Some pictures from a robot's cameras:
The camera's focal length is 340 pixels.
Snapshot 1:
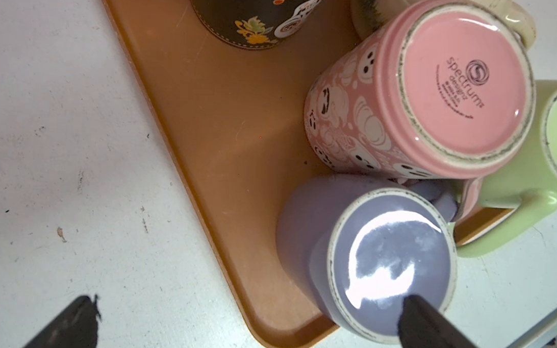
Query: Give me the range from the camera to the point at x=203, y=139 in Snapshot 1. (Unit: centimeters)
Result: 25.2 centimetres
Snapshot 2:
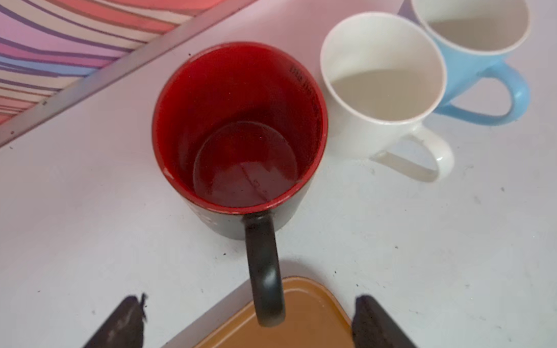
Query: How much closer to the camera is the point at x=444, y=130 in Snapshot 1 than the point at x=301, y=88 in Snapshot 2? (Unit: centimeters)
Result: 5.0 centimetres
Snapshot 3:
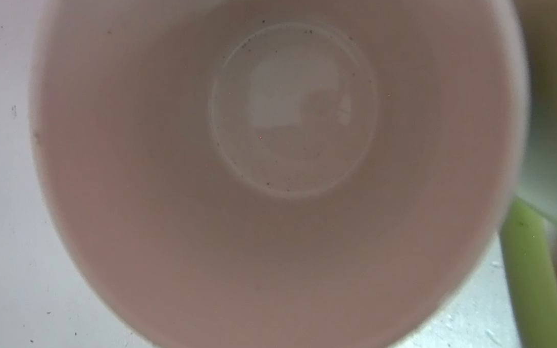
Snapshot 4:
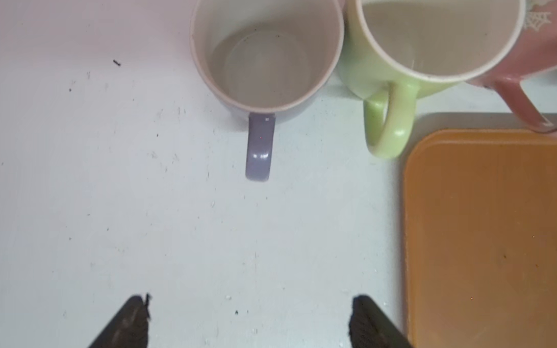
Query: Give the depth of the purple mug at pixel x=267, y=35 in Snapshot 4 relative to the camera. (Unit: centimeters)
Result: 26.8 centimetres
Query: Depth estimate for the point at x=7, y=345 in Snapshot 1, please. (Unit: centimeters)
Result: 22.6 centimetres
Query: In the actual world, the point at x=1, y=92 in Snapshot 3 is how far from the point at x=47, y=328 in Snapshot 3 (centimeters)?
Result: 12.5 centimetres
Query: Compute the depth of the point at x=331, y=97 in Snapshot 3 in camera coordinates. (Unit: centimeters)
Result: 13.2 centimetres
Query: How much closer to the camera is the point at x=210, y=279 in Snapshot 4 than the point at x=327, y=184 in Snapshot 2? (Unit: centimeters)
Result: 4.1 centimetres
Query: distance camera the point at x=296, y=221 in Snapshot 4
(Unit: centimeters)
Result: 26.8 centimetres
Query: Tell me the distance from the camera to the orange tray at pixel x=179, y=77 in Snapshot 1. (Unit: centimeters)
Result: 24.7 centimetres
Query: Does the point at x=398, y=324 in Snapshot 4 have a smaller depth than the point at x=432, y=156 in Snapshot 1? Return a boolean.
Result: False
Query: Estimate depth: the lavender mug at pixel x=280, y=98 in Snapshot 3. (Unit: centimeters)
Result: 13.4 centimetres
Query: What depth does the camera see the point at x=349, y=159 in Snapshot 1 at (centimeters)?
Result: 22.6 centimetres
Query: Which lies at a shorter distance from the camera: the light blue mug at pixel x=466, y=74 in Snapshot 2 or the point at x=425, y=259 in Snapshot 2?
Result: The light blue mug at pixel x=466, y=74 in Snapshot 2
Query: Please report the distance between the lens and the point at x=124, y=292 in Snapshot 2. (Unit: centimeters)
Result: 27.3 centimetres
